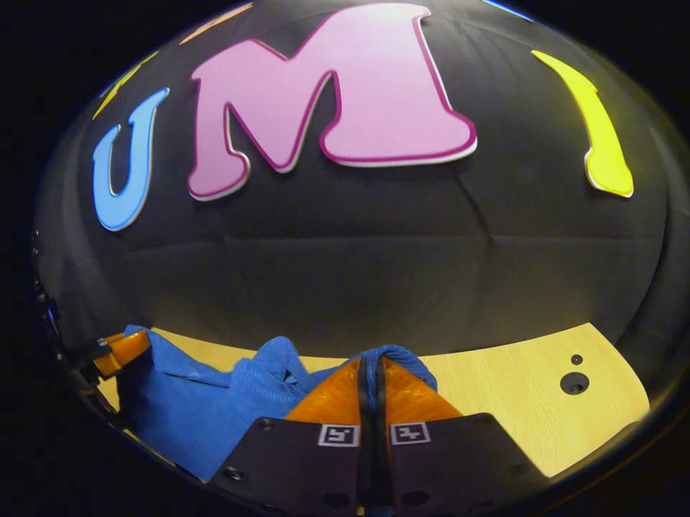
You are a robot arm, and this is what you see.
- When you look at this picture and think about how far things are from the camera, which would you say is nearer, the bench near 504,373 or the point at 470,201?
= point at 470,201
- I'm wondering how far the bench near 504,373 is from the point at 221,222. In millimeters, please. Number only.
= 480
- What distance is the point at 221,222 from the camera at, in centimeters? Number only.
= 27.6
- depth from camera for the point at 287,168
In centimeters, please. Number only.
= 22.8
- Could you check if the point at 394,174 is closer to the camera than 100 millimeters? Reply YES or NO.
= NO
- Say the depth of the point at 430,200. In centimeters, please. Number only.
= 21.9
